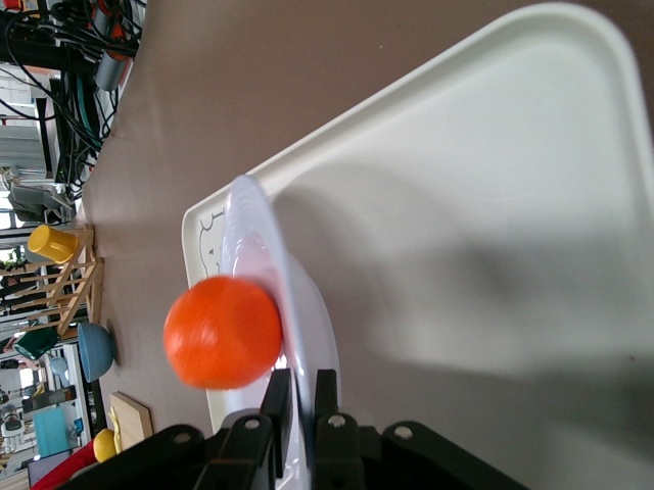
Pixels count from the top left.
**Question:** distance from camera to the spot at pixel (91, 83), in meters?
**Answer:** 0.745

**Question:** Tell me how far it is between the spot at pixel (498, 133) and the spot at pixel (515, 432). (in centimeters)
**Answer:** 11.8

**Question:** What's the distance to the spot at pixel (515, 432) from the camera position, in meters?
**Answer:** 0.157

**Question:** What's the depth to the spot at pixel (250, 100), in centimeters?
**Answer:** 29.3

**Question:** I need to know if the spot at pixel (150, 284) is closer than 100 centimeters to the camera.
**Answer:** yes

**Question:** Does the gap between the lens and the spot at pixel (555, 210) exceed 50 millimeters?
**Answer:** yes

